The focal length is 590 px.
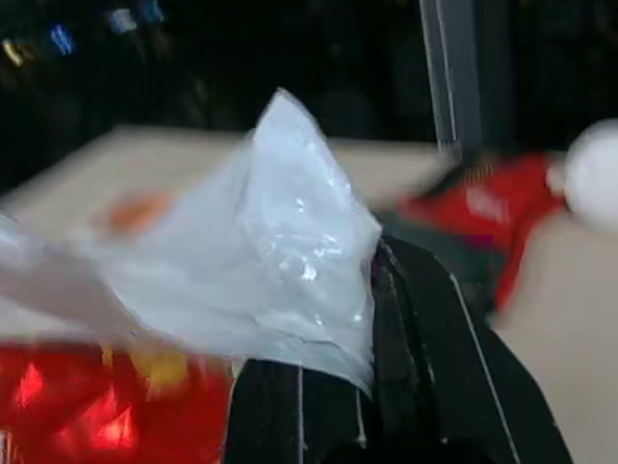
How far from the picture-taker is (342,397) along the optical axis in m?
0.061

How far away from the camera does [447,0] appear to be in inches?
27.44

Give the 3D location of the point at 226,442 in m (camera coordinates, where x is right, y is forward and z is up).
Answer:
(-0.008, 0.058, -0.021)

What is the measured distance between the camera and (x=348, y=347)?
6.8cm

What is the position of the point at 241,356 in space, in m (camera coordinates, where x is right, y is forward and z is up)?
(-0.008, 0.069, -0.014)

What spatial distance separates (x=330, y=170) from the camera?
9.8 cm

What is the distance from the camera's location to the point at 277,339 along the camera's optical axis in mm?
69

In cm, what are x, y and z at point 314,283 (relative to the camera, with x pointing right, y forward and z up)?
(0.1, 7.7, -0.7)

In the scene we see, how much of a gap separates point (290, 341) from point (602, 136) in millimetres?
425

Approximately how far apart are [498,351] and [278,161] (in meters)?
0.049

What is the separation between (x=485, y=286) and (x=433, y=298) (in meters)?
0.321

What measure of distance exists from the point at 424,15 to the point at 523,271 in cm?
39.9

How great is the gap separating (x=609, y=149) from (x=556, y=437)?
410 mm

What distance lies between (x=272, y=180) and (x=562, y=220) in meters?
0.421

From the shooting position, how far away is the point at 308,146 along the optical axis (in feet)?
0.330

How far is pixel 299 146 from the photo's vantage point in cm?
10.1

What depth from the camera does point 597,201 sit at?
420mm

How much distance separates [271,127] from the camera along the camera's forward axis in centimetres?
10.4
